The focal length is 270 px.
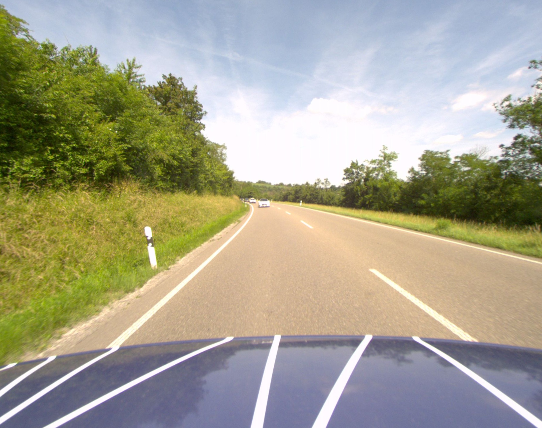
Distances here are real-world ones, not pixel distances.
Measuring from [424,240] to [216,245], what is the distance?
7.76 meters

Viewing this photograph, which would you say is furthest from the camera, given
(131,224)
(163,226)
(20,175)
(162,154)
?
(162,154)

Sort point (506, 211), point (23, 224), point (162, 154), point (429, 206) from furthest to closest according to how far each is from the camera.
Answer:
1. point (429, 206)
2. point (506, 211)
3. point (162, 154)
4. point (23, 224)

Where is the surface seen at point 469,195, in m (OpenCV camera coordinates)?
(23.96, -2.29, 31.59)

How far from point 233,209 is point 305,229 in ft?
59.4

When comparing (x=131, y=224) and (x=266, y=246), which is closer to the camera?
(x=266, y=246)

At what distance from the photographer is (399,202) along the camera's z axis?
43.3 meters

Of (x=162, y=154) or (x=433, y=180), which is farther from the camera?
(x=433, y=180)

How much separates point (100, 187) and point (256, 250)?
26.0 feet

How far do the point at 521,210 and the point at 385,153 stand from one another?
22.0m

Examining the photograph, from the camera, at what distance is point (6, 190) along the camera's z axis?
7.51m

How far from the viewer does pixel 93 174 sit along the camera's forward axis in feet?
36.3

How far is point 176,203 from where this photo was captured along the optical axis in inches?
703

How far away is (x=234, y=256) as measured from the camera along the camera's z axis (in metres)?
7.98

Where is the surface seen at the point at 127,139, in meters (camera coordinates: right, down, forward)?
(-6.98, -3.65, 13.20)

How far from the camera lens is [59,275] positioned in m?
5.30

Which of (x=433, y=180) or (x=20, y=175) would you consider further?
(x=433, y=180)

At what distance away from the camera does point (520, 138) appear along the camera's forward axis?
2348cm

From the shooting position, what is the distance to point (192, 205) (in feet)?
60.2

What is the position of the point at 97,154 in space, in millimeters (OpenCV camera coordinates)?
(-6835, -2355, 10751)

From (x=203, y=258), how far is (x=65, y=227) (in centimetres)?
397

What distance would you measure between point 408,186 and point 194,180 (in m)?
30.5

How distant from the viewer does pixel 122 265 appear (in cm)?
614
